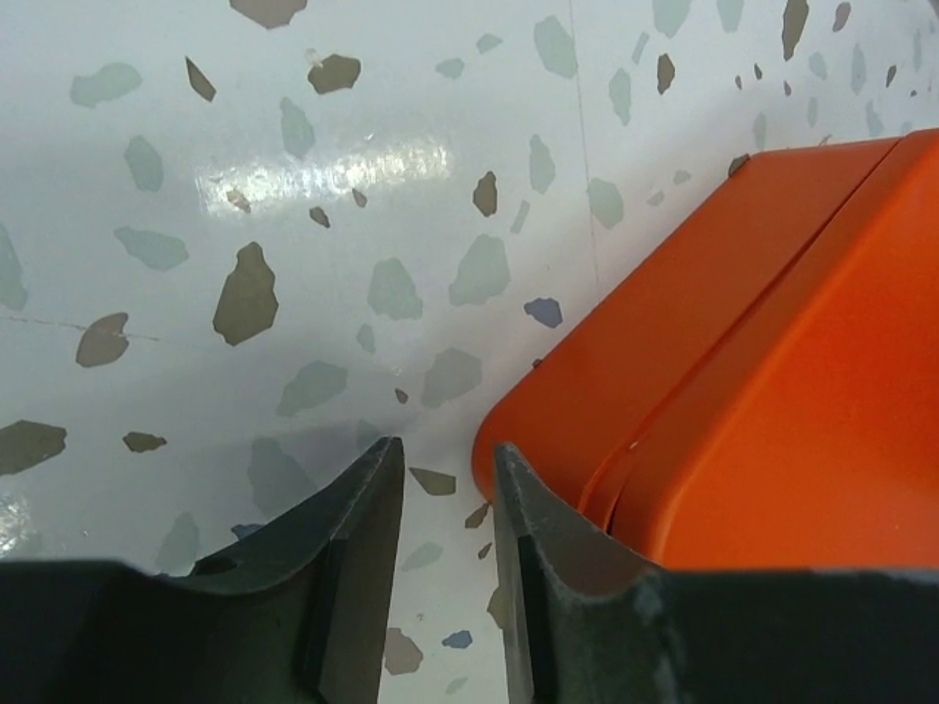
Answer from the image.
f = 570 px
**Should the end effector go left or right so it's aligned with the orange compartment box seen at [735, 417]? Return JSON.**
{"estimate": "right"}

